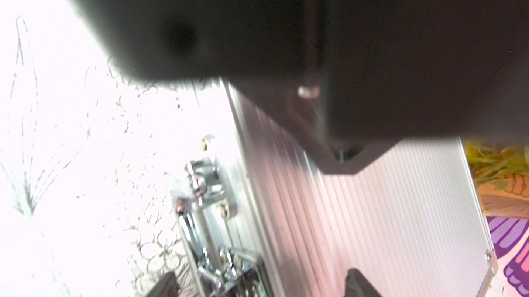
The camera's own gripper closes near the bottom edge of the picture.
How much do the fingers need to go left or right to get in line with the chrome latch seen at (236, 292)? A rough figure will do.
1 cm left

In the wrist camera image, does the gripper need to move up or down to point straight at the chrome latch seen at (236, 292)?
Down

